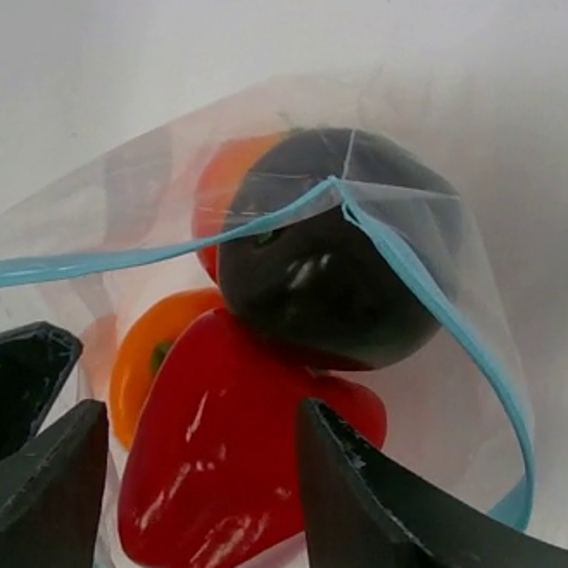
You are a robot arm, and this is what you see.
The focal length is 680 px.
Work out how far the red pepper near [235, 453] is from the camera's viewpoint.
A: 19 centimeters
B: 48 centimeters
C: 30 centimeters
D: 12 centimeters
A
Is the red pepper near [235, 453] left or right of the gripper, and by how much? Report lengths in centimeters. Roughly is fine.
1 centimeter right
